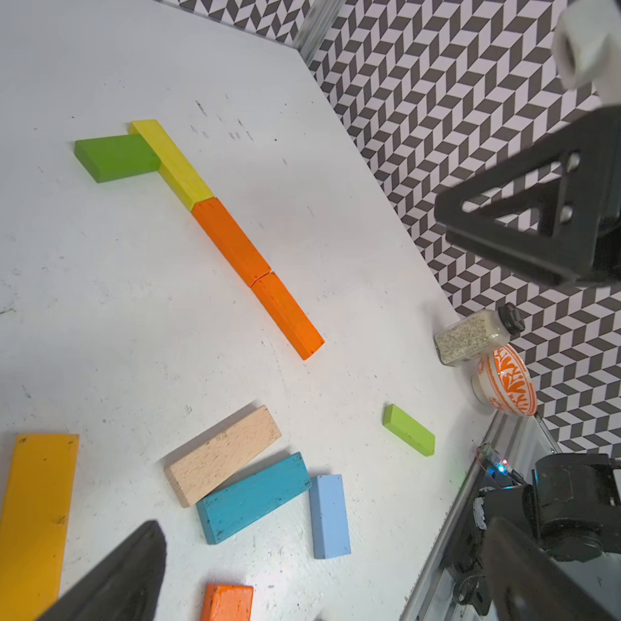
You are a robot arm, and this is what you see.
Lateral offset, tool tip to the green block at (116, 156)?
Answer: 0.166 m left
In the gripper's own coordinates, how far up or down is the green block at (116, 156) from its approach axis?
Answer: 0.077 m up
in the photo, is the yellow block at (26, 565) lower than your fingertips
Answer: yes
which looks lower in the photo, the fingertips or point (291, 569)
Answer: point (291, 569)
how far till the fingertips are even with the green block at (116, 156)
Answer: approximately 0.272 m
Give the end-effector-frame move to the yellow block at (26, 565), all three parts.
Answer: 0.144 m left; 0.093 m down; 0.045 m forward
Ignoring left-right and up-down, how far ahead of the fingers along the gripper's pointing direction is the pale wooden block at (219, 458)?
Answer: approximately 0.127 m
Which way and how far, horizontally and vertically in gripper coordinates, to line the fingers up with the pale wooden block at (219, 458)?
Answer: 0.064 m left; 0.109 m down
